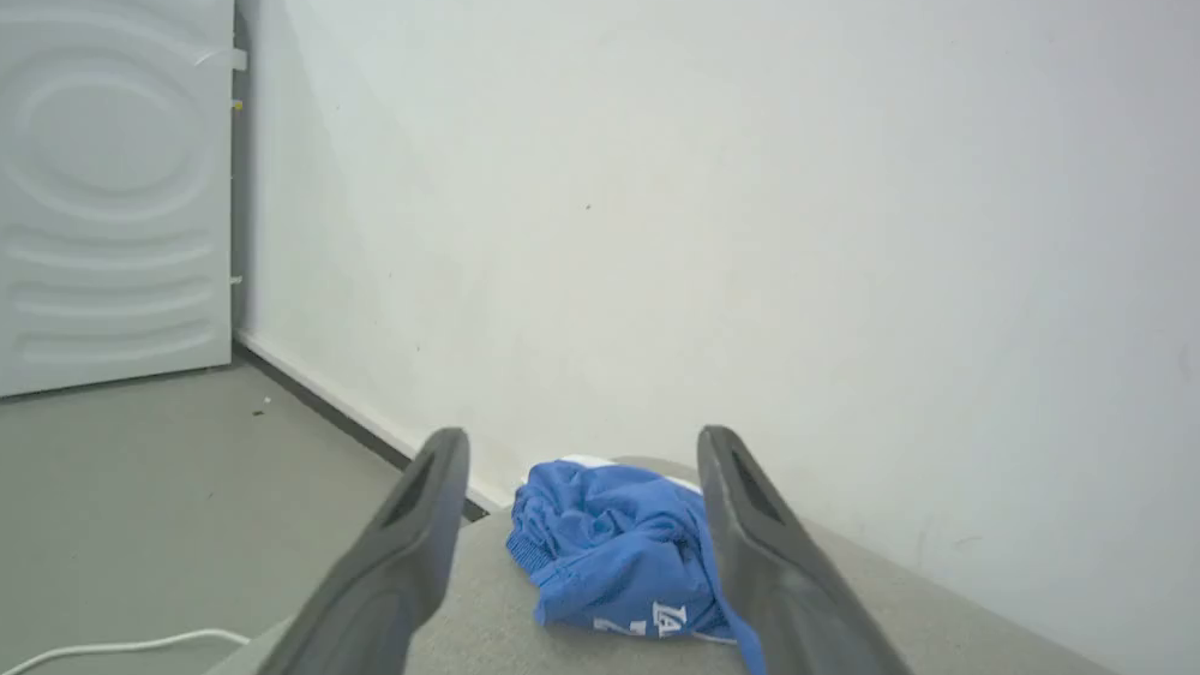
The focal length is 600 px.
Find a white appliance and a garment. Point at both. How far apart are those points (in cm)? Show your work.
White appliance: pixel (81, 160), depth ≈ 100.8 cm
Garment: pixel (613, 549), depth ≈ 33.0 cm
Offset in the image plane ≈ 102.2 cm
Depth offset = 100.8 − 33.0 = 67.8 cm
Distance = √(offset in the image plane² + depth offset²) = √(102.2² + 67.8²) = 122.6 cm
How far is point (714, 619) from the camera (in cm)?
35.0
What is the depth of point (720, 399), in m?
0.727
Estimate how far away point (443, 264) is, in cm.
97.5
